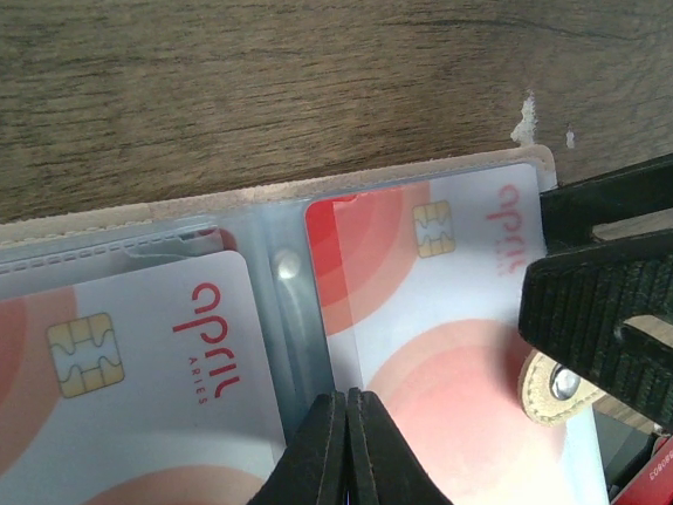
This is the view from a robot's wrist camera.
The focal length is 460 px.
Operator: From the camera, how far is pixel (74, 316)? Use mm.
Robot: 69 mm
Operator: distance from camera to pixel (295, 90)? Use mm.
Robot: 95 mm
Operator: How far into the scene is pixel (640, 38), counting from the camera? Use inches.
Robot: 5 in
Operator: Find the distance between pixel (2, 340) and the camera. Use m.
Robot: 0.07 m
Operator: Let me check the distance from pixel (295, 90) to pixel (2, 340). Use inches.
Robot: 3 in
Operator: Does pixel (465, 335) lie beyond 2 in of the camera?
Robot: yes
